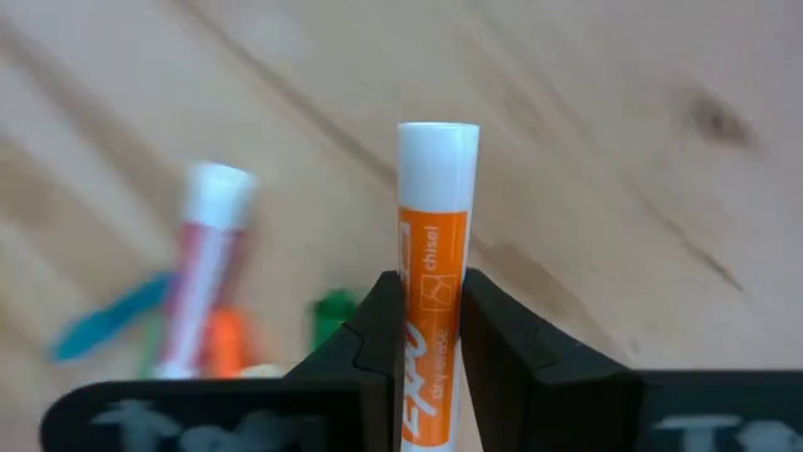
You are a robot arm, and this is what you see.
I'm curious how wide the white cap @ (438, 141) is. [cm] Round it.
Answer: 2 cm, roughly.
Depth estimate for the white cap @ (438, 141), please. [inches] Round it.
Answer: The camera is 3 in from the white cap @ (438, 141).
